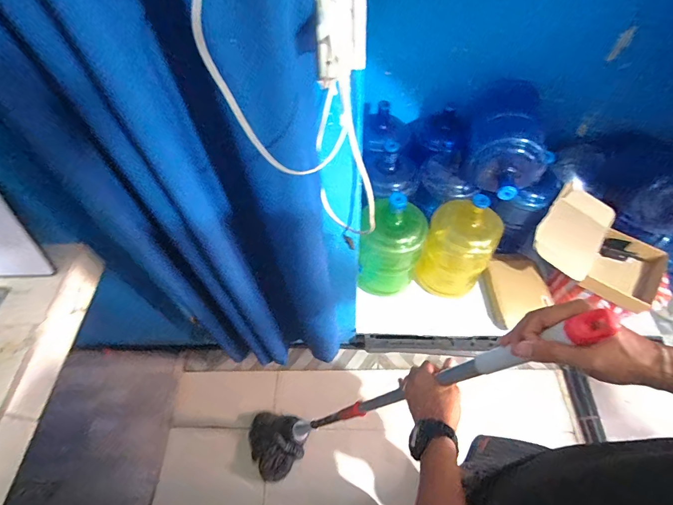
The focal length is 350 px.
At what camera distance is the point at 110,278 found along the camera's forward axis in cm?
103.8

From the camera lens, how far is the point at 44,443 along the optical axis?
1330mm

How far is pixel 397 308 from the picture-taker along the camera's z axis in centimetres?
149.8

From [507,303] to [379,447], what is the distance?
0.750 metres

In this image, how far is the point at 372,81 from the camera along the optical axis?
1.522 m

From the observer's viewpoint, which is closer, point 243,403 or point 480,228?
point 480,228

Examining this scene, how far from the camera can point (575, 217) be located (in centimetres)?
132.4

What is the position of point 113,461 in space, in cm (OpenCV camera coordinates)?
(-84.5, 79.4, 132.4)

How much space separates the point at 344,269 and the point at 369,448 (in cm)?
81.6

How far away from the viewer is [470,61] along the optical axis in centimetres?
127.8

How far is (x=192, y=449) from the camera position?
135.6 cm

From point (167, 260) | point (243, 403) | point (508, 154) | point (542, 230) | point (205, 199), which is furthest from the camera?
point (243, 403)

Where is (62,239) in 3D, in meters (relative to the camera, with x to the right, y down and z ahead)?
(-0.663, -0.032, 0.852)

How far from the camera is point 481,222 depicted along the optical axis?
3.971 feet

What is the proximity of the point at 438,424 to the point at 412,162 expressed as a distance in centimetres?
104.9

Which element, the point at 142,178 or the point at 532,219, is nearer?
the point at 142,178

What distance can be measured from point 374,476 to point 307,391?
40.1cm

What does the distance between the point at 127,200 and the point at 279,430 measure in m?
1.014

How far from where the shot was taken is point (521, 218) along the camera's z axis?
1.370m

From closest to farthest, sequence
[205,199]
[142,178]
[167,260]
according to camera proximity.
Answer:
[142,178], [205,199], [167,260]

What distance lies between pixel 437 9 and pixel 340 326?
1135 millimetres

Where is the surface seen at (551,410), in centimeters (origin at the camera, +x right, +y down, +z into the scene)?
(82.5, 60.4, 133.1)

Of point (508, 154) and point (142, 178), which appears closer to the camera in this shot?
point (142, 178)
